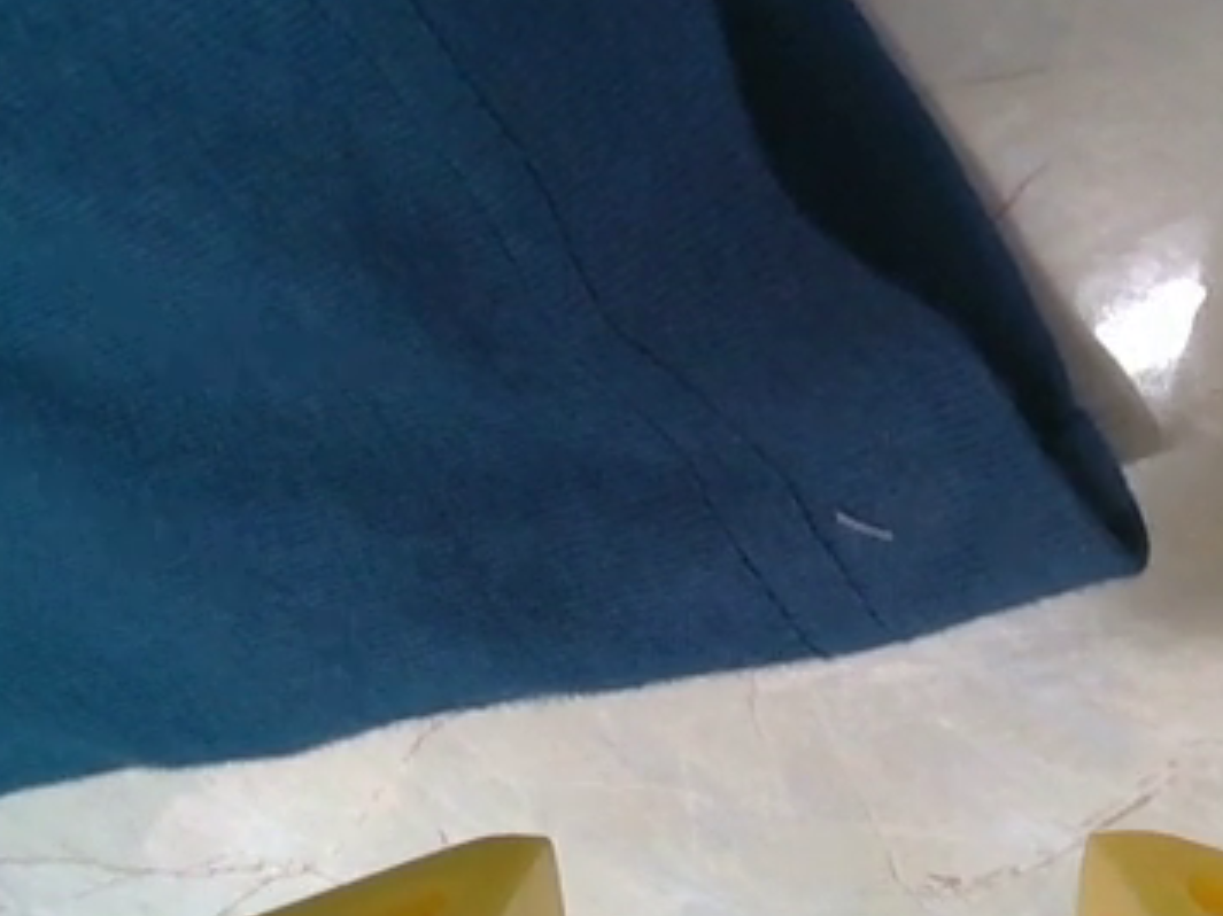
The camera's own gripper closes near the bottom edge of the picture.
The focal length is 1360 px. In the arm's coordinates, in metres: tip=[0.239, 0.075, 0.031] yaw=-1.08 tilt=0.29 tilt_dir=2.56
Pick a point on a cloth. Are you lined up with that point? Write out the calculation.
Cloth: pixel (346, 253)
Where the gripper would land: (886, 661)
Offset right in the image ≈ -0.040 m
Offset up in the image ≈ 0.035 m
Image right, in the arm's axes = (cos(yaw), sin(yaw)) = (cos(-1.08), sin(-1.08)) = (0.471, -0.882)
Image up, in the arm's axes = (-sin(yaw), cos(yaw)) = (0.882, 0.471)
Move = offset right × image right + offset up × image up = -0.040 × (0.471, -0.882) + 0.035 × (0.882, 0.471) = (0.012, 0.052) m
Target = tip + move = (0.239, 0.075) + (0.012, 0.052) = (0.251, 0.127) m
Length of the move = √(0.012² + 0.052²) = 0.053 m
Lined up (within 0.02 m)? 0.053 ≥ 0.02, so no
